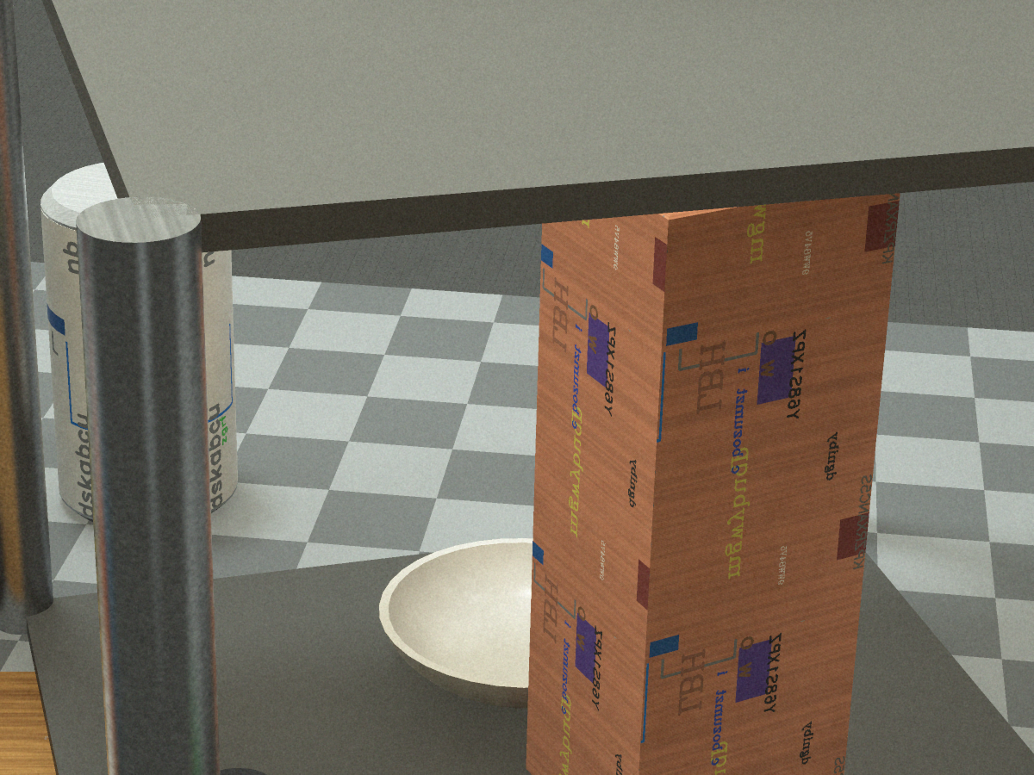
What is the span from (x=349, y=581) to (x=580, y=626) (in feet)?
0.558

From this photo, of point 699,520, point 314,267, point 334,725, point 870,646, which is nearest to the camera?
point 699,520

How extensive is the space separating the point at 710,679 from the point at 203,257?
0.270 meters

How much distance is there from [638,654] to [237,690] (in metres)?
0.171

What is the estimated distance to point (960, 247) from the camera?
3.039 metres

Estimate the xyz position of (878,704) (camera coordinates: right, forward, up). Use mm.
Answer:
(116, 789, -102)

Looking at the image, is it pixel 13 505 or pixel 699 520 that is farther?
pixel 13 505

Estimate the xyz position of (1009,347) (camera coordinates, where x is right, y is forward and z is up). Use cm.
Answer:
(21.2, 105.9, 1.7)

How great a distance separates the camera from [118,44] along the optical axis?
48.9 centimetres

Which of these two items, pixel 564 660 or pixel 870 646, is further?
pixel 870 646

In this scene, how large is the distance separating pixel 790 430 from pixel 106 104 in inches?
10.30

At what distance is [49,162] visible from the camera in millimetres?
3234

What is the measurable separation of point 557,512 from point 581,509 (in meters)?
0.015

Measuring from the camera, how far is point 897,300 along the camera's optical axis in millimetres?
2887

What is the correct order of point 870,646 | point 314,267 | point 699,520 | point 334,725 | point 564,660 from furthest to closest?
point 314,267 > point 870,646 > point 334,725 > point 564,660 > point 699,520

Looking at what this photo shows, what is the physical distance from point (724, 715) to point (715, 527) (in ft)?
0.204

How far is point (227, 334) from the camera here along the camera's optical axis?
0.885 metres

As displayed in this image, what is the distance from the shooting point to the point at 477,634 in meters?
0.814

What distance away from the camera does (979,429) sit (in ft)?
3.238

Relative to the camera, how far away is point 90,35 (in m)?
0.493

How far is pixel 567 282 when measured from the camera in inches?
26.26

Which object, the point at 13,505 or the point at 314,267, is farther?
the point at 314,267

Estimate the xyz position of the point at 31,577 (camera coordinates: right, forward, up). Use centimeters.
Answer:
(-16.2, 82.0, -6.3)
